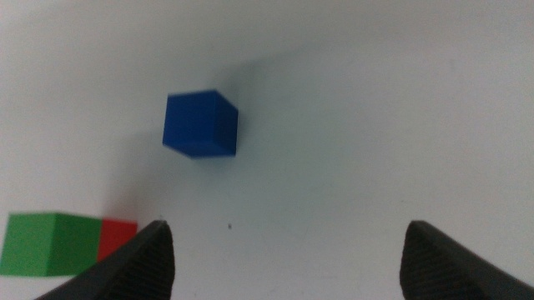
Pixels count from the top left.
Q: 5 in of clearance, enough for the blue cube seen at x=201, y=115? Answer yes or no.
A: Yes
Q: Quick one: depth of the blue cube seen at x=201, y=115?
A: Approximately 13.2 in
